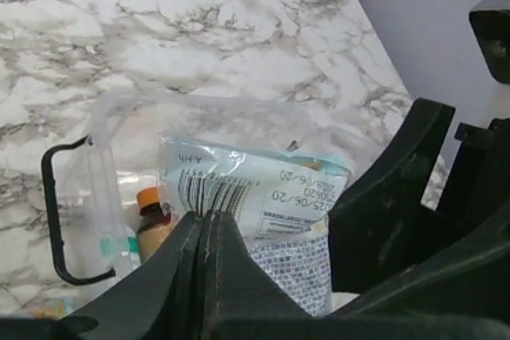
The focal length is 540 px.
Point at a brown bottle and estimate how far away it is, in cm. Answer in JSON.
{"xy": [153, 230], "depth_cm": 46.8}
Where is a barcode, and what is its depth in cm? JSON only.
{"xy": [203, 193], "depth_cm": 15.3}
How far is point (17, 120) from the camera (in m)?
0.495
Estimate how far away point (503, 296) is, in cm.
19.9
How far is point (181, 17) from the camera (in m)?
0.673
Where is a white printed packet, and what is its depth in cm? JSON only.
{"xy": [279, 196], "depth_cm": 16.1}
